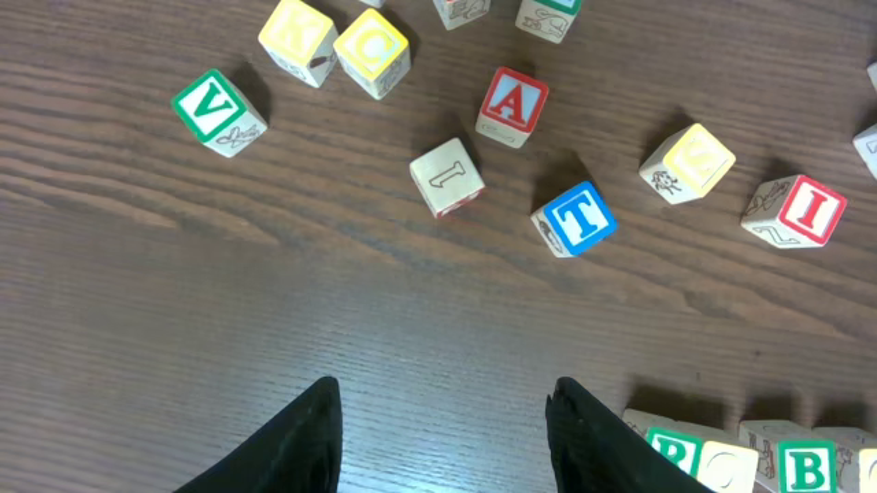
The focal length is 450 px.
**Would sliding the block at x=221, y=117 a little leftward in the image bring it nearer to the wooden cube at x=446, y=175?**
no

**If you edit the photo so the wooden cube at x=446, y=175 and the block at x=221, y=117 trade places, would the wooden cube at x=446, y=175 then be on the right or left of the block at x=221, y=117?**
left

